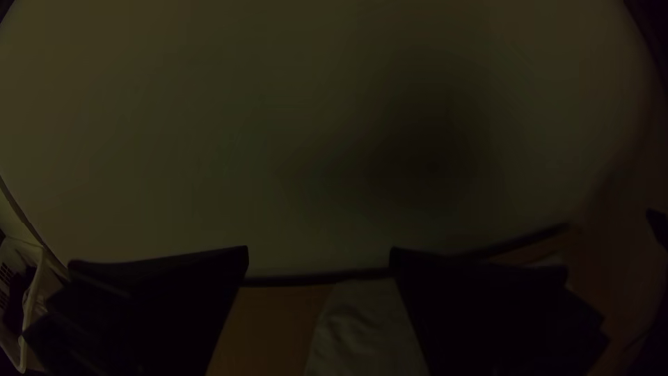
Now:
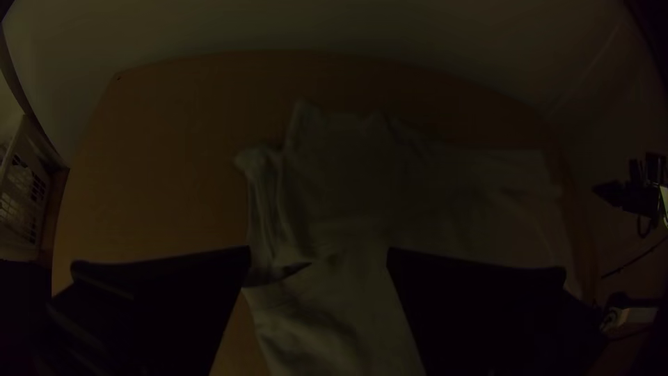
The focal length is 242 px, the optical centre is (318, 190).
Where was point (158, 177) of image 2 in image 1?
out of view
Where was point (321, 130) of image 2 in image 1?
out of view
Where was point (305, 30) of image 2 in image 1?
[347, 252]
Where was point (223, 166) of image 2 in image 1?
out of view
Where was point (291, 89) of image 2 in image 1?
[335, 349]
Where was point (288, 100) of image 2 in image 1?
[332, 367]
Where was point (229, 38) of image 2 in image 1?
[256, 262]
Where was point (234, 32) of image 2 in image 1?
[260, 257]
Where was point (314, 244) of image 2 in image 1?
out of view
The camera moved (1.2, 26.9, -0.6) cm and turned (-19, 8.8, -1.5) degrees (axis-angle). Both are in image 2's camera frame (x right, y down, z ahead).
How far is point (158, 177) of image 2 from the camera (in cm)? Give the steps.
Same point in image 1: out of view, so can't triangulate
Depth by eye: about 23.9 cm
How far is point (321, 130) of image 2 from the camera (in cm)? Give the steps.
Same point in image 1: out of view, so can't triangulate
Depth by eye: about 30.0 cm
